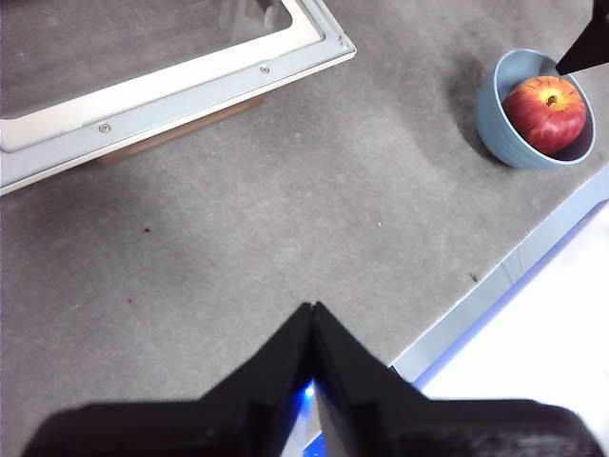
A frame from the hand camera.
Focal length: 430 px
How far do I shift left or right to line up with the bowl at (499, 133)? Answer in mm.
Right 171 millimeters.
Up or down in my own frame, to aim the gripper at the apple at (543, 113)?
Up.
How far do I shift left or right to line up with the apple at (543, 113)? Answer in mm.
Right 210 millimeters.
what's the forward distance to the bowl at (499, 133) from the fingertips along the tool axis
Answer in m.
0.299 meters.
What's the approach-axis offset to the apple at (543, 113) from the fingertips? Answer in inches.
11.9 inches.
